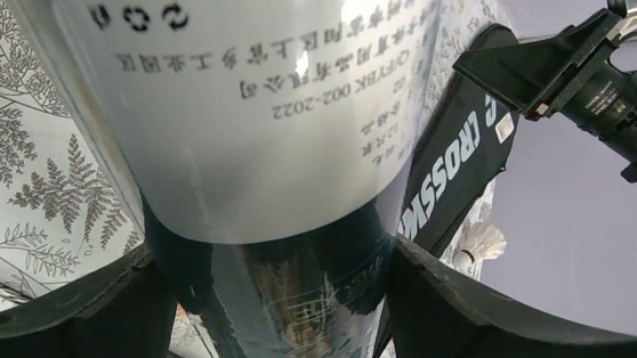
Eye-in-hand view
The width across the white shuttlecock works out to 60 mm.
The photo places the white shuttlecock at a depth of 735 mm.
